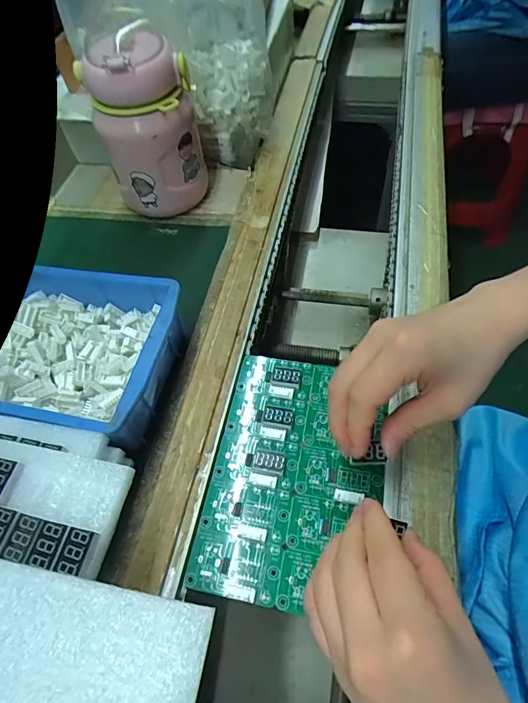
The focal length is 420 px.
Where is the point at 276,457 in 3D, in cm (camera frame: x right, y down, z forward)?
(0.9, 8.1, 31.9)

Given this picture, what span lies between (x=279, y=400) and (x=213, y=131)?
1.099 ft

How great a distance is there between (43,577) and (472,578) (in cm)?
34.5

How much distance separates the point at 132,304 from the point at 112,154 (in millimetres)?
160

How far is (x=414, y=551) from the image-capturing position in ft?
0.741

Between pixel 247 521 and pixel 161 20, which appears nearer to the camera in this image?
pixel 247 521

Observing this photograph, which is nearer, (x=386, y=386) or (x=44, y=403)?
(x=386, y=386)

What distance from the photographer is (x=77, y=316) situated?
359 millimetres

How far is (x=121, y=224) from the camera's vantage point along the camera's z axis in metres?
0.461

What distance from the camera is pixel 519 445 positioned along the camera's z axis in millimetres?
449

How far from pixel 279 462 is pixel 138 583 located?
123 millimetres

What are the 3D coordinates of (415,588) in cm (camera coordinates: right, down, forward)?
(6.6, 10.4, 18.2)

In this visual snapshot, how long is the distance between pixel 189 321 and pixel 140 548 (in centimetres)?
18.9

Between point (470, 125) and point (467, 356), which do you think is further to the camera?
point (470, 125)

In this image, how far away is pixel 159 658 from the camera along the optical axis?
17.4 cm

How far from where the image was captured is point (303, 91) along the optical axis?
0.601m

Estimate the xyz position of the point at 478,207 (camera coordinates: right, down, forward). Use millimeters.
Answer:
(642, -432, 1241)

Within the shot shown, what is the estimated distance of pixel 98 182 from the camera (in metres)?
0.500

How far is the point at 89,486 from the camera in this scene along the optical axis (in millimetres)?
233

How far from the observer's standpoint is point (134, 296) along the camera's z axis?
353 mm

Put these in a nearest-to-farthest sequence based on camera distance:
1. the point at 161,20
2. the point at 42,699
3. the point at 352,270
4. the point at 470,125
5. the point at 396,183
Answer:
the point at 42,699 → the point at 161,20 → the point at 396,183 → the point at 352,270 → the point at 470,125

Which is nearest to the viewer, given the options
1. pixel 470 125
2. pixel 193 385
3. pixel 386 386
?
pixel 386 386

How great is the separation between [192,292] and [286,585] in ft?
0.844
